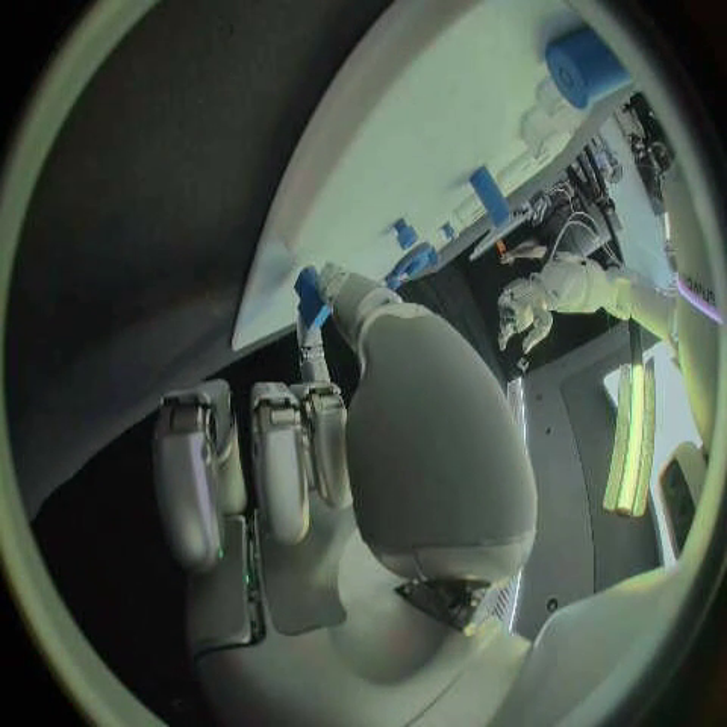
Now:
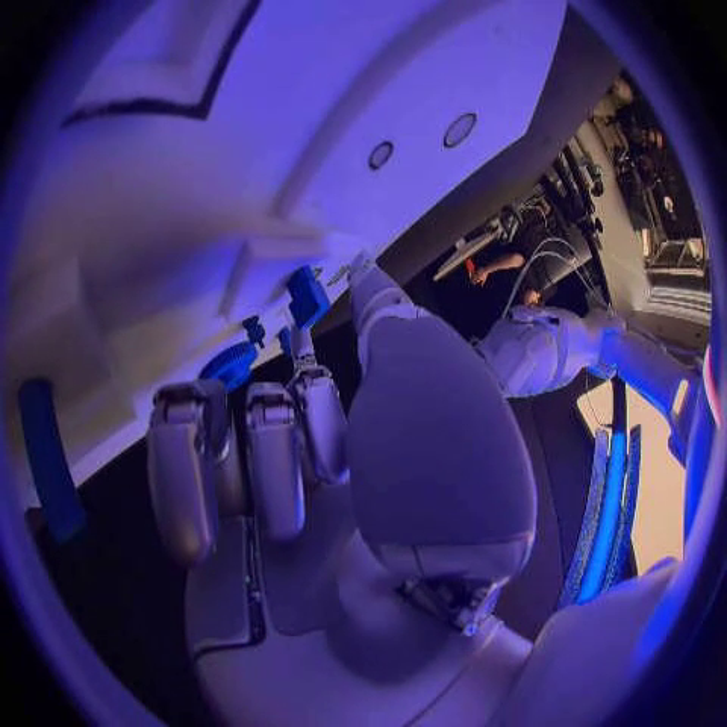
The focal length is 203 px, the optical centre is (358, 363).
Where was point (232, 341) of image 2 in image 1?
[430, 236]
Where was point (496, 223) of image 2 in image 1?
[526, 206]
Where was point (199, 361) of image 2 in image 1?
[418, 240]
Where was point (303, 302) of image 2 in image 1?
moved
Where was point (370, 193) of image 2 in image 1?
[513, 178]
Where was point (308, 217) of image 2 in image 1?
[502, 181]
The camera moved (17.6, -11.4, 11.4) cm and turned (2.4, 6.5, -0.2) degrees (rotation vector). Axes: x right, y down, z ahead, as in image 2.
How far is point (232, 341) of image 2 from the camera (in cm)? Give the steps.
Match in image 1: (430, 236)
Lens distortion: too large to triangulate
Estimated depth ≈ 15.1 cm
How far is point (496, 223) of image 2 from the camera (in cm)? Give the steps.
Match in image 1: (526, 206)
Lens distortion: too large to triangulate
Estimated depth ≈ 110.6 cm
